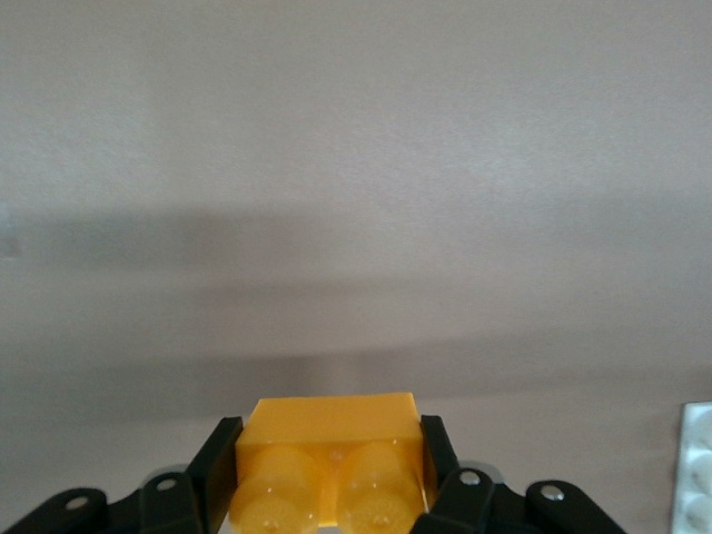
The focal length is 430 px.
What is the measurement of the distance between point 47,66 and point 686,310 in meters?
0.380

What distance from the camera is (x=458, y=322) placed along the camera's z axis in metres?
0.251

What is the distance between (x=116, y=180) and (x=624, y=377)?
31.6 centimetres

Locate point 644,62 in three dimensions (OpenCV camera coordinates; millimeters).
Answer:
(158, -116, 236)

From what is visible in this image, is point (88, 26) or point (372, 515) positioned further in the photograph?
point (88, 26)

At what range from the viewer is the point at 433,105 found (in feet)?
0.750

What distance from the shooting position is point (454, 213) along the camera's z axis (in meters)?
0.240

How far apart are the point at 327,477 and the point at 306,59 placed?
0.192 m

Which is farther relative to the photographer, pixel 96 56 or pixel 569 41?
pixel 569 41

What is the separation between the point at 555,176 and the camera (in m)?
0.242

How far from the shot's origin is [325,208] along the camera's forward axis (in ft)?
0.761

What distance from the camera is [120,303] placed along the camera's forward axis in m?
0.229

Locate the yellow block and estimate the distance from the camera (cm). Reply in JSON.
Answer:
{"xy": [332, 428], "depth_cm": 14.9}

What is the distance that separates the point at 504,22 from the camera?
225mm

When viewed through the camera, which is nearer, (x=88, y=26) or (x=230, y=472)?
(x=230, y=472)

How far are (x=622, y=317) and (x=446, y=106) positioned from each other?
6.55 inches

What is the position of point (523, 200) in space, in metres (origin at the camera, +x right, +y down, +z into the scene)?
(0.093, -0.040, 0.243)

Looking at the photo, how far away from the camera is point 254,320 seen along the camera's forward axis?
238 mm
